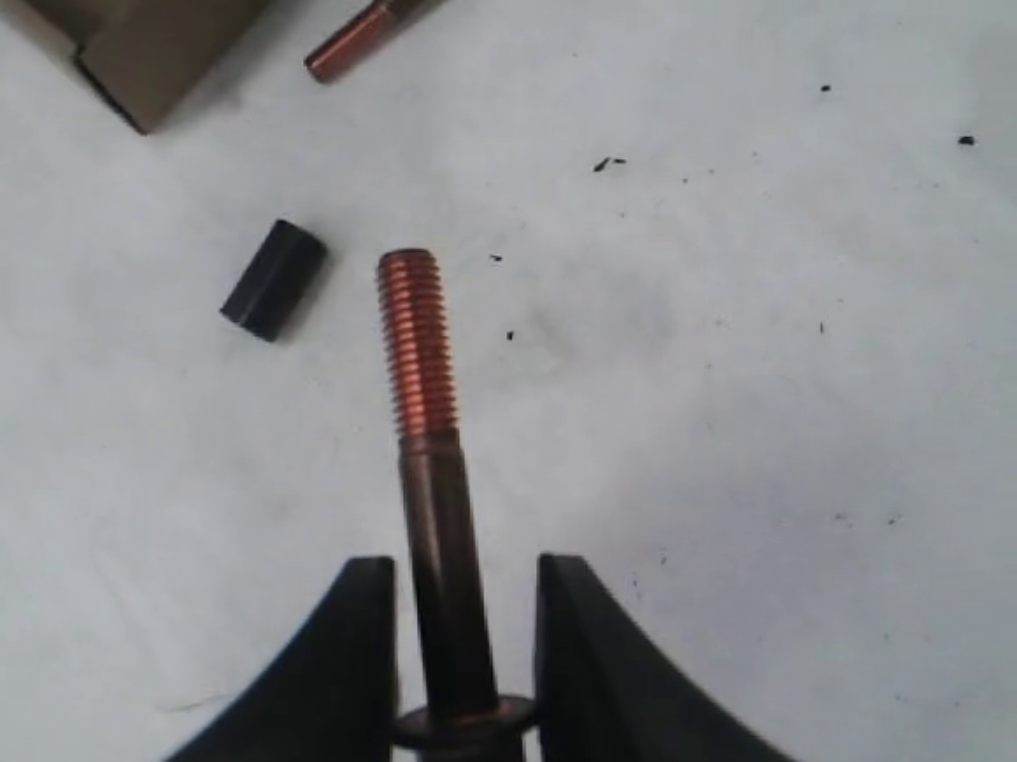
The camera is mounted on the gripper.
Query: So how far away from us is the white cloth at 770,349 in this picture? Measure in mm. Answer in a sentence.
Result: From the viewpoint of this photo, the white cloth at 770,349 is 259 mm away.
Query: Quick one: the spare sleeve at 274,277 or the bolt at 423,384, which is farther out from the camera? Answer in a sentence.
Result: When the bolt at 423,384 and the spare sleeve at 274,277 are compared by camera distance, the farther is the spare sleeve.
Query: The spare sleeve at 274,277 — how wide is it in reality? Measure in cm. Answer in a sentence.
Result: A gripper closing on the spare sleeve at 274,277 needs an opening of about 1.8 cm.
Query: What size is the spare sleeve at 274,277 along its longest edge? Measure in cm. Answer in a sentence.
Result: The longest visible dimension of the spare sleeve at 274,277 is 3.3 cm.
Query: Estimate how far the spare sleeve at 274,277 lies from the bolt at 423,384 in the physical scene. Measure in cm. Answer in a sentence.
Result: In the real scene, the bolt at 423,384 and the spare sleeve at 274,277 are separated by 13.7 cm, point to point.
